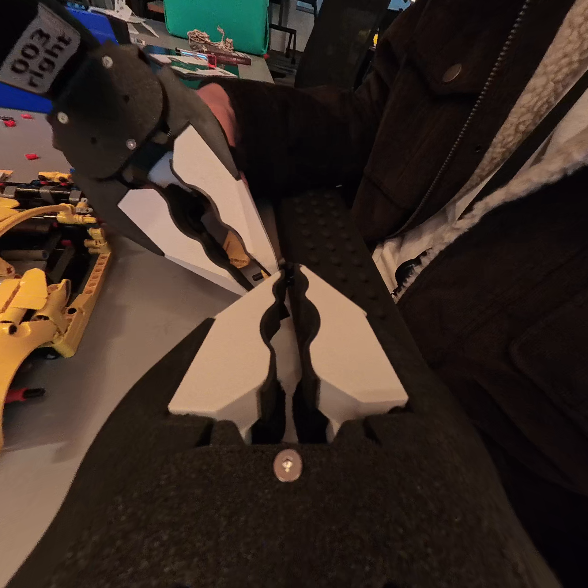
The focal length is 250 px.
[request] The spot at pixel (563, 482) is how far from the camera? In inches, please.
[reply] Close to 5.9 in.
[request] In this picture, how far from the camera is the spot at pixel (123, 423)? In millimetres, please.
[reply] Somewhere near 61 mm.
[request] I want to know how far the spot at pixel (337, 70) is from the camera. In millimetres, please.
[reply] Somewhere near 983 mm.
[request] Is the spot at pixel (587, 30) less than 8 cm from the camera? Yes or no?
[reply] no
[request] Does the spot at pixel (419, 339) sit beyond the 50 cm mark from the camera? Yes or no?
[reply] no
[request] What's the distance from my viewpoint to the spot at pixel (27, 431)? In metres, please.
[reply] Close to 0.139 m.
